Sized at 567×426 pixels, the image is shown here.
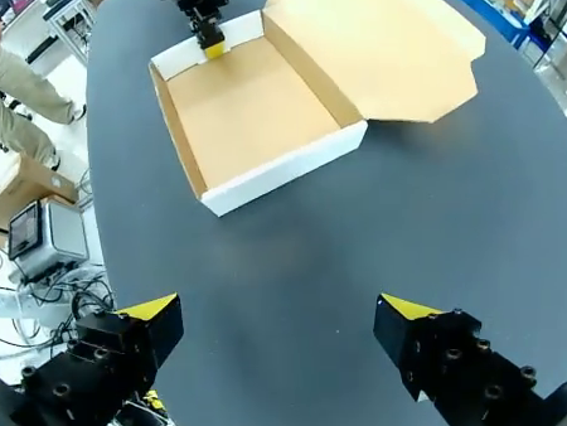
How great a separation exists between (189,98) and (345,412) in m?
0.338

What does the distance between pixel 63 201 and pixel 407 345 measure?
135.2 centimetres

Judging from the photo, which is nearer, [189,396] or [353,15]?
[189,396]

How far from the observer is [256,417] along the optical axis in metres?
0.171

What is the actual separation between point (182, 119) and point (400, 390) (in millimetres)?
329

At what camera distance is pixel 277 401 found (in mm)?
175

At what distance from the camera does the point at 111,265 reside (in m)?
0.214

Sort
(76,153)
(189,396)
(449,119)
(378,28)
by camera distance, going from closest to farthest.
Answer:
(189,396) < (378,28) < (449,119) < (76,153)

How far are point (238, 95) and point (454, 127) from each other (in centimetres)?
23.2

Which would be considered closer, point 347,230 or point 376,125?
point 347,230

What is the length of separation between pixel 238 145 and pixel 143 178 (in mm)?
102

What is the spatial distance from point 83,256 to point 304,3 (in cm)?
115.3

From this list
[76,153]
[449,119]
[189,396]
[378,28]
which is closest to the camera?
[189,396]

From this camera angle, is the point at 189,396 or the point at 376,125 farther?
the point at 376,125

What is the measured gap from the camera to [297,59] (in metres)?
0.241

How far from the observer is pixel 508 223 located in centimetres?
20.0

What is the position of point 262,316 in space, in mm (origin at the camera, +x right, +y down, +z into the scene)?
(-16, 81, 196)

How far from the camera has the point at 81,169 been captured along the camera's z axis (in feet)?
3.681

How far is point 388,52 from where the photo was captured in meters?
0.195

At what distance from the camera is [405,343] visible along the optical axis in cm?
8.5

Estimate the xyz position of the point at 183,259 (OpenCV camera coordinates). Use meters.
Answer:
(-0.085, 0.039, 0.212)

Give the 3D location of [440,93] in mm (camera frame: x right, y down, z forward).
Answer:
(130, -97, 175)

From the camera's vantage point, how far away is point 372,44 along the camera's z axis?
0.201 m
